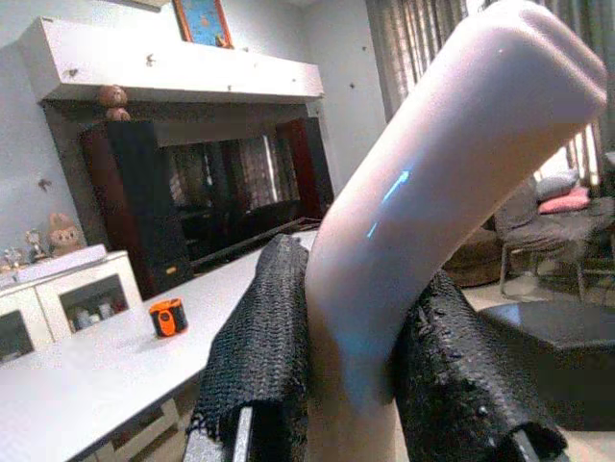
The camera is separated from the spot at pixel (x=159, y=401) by 26.7 in.
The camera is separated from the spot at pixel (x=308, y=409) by 2.7 in.
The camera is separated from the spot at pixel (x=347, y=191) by 3.0 in.
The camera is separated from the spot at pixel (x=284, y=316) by 2.4 in.
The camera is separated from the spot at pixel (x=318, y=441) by 2.9 in.
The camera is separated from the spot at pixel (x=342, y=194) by 3.0 in.
